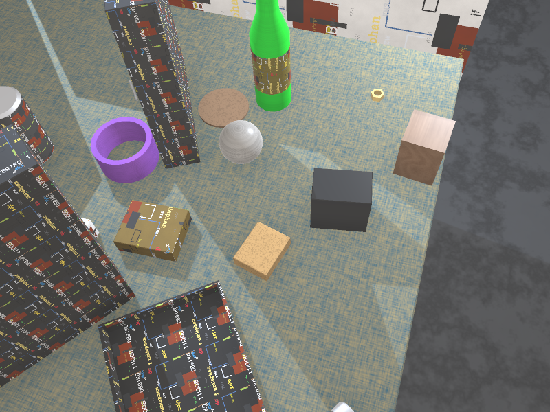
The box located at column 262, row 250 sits 693 millimetres from the camera.
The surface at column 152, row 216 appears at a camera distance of 723 millimetres.
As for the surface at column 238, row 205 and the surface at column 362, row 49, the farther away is the surface at column 362, row 49.
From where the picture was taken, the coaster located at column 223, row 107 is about 857 millimetres away.
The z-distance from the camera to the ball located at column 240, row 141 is 745 millimetres.
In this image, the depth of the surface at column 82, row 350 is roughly 654 millimetres.
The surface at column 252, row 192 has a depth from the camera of 769 millimetres.
